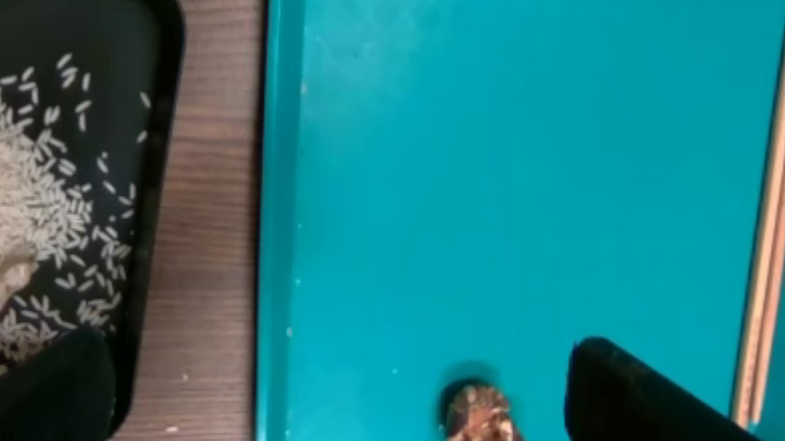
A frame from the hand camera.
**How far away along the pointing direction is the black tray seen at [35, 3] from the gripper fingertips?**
183 millimetres

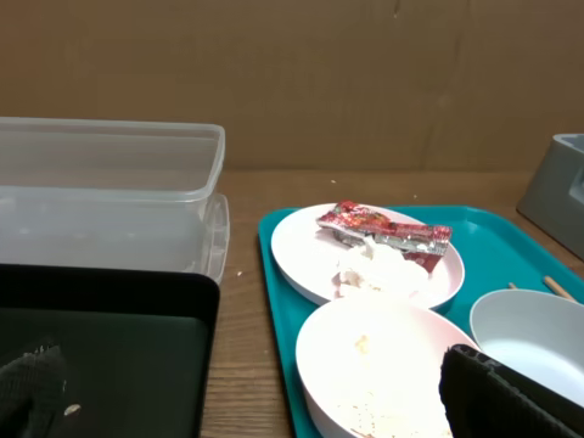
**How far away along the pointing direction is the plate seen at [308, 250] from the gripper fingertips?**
295 millimetres

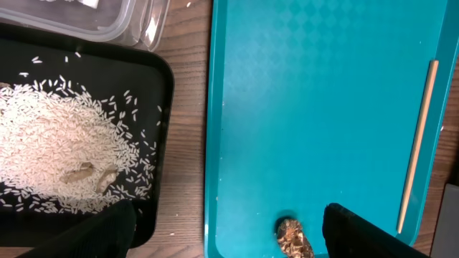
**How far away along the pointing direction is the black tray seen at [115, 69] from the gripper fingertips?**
158 millimetres

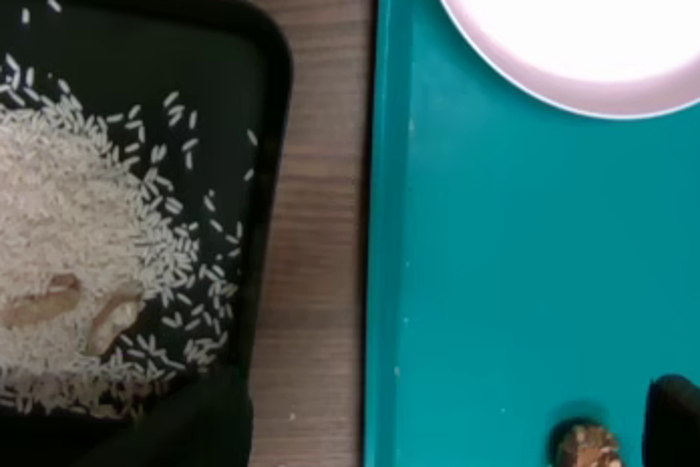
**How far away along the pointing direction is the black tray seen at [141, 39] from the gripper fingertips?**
182 millimetres

